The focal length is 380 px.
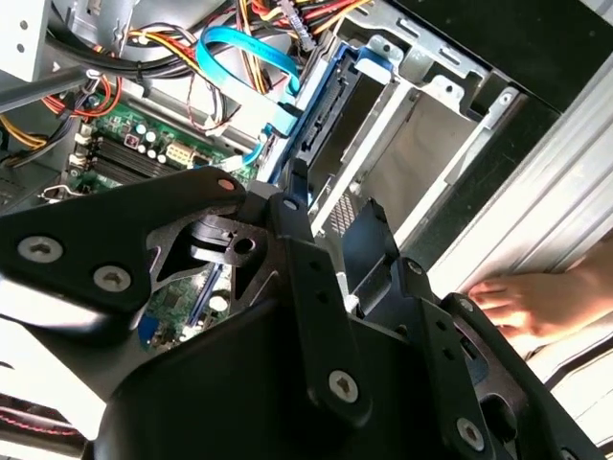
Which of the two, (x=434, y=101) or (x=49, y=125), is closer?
(x=434, y=101)

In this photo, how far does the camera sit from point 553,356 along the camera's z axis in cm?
53.9

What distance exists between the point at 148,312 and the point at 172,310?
27mm

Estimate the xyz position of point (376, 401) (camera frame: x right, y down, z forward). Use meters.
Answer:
(0.014, 0.033, 0.072)

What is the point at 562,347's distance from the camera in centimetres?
52.9

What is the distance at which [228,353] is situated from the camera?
6.9 centimetres

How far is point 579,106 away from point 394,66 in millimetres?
267

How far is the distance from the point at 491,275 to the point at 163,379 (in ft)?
1.44

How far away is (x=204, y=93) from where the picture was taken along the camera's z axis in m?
0.32

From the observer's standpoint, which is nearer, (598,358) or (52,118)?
(52,118)

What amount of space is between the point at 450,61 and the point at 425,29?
0.058 feet

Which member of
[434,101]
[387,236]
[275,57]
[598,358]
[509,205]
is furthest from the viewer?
[598,358]

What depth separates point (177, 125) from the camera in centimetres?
33.0

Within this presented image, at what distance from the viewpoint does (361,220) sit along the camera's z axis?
0.15m

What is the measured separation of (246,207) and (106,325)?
0.186 feet

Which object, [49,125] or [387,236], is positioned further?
[49,125]

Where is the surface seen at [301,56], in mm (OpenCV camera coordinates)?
(-3, -120, 263)

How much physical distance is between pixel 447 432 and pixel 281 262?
0.05m

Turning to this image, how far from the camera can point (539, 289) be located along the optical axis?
40.6 centimetres

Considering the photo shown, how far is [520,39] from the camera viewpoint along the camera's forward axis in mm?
152

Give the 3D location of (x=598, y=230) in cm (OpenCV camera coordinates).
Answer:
(31.3, 0.2, 40.0)

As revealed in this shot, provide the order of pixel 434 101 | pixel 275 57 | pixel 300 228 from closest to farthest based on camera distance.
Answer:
pixel 300 228
pixel 275 57
pixel 434 101

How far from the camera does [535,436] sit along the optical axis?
3.34 inches
